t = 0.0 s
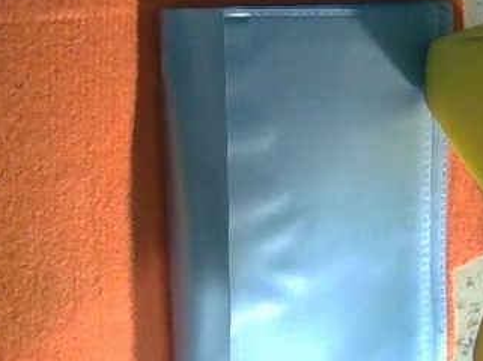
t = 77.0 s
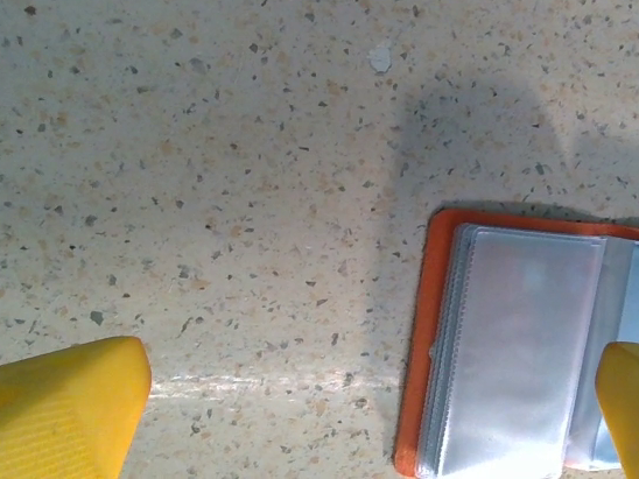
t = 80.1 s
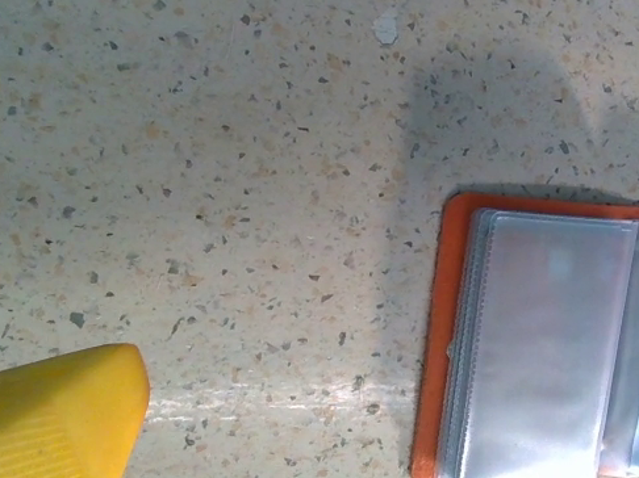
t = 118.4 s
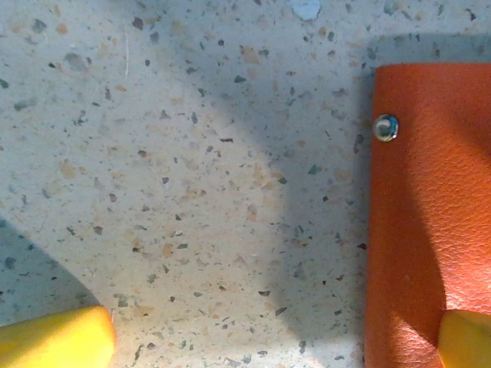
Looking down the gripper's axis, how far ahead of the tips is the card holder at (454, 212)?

0.6 cm.

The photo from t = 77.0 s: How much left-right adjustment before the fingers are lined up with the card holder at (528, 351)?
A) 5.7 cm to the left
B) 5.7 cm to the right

B) 5.7 cm to the right

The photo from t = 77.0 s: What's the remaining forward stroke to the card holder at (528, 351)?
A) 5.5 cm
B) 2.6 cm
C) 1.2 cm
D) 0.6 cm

A) 5.5 cm

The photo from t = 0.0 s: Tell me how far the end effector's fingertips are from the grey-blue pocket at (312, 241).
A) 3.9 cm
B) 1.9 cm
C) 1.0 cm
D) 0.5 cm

A) 3.9 cm

